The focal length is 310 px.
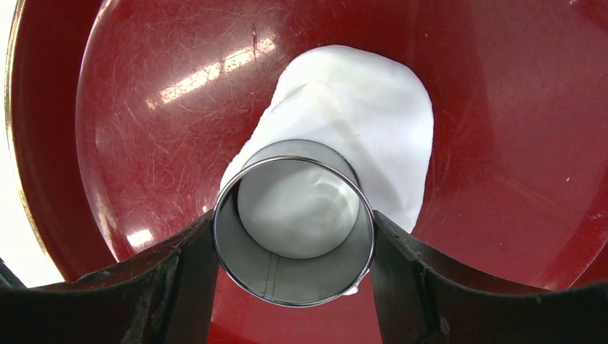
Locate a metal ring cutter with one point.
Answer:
(294,276)

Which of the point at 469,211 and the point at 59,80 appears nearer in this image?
the point at 59,80

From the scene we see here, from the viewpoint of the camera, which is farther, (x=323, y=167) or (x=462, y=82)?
(x=462, y=82)

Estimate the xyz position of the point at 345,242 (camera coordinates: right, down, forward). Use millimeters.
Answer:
(19, 32, 144)

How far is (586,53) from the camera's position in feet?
0.476

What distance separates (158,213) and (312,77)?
12.3 cm

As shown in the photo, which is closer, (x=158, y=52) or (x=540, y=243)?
(x=158, y=52)

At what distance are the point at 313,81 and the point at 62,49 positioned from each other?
4.65 inches

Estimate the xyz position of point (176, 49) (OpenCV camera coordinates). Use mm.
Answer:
(-63, -61, 151)

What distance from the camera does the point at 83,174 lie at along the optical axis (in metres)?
0.170

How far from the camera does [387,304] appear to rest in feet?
0.353

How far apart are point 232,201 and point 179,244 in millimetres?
44

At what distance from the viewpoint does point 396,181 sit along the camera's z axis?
13.8 centimetres

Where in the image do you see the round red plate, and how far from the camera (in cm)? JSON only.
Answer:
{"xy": [516, 143], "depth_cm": 16.1}

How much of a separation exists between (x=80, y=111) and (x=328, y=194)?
0.444 ft

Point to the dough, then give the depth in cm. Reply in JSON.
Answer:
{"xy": [373, 115], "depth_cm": 12.8}

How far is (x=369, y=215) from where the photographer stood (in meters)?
0.128

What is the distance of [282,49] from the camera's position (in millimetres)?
150

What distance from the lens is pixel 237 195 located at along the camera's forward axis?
141mm

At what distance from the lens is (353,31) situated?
0.485ft
